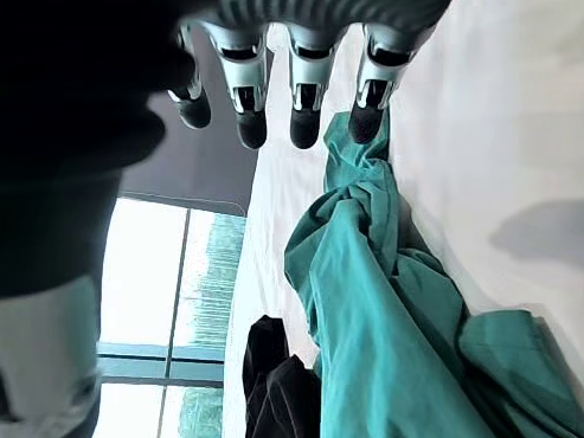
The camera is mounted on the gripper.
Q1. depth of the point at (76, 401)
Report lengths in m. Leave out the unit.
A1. 0.075

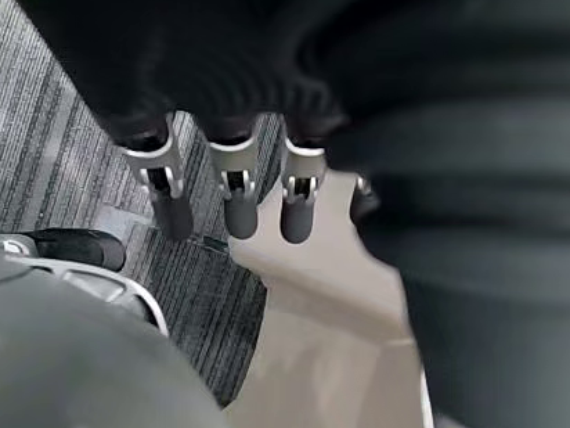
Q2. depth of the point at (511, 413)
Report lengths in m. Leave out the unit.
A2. 0.063

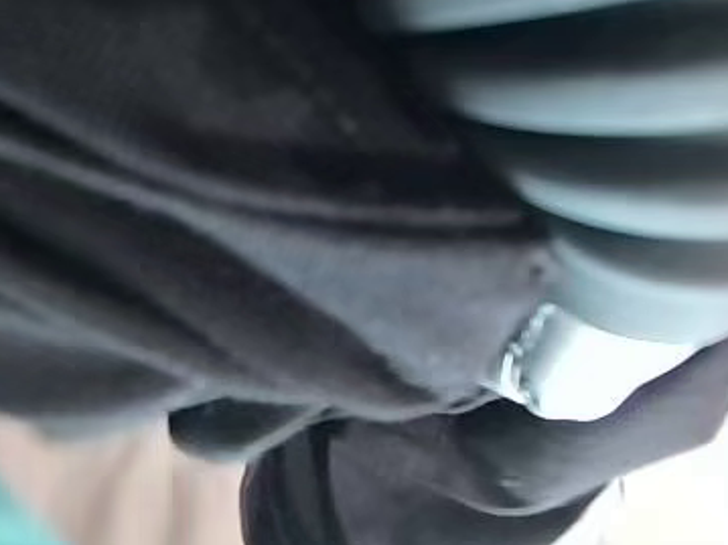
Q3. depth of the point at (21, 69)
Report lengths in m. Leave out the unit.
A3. 0.067

